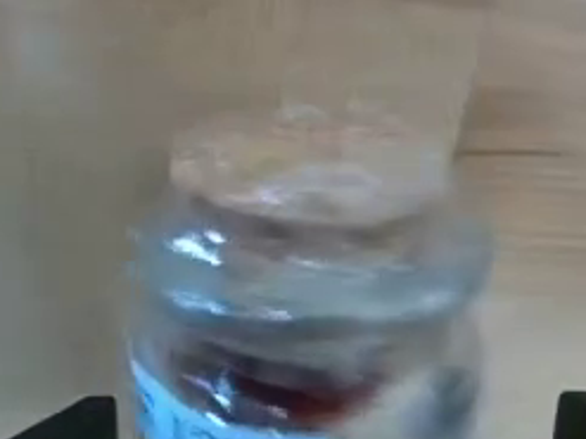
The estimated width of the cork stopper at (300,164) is 15 mm.
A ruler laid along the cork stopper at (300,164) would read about 38 mm.
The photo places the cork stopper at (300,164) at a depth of 101 mm.
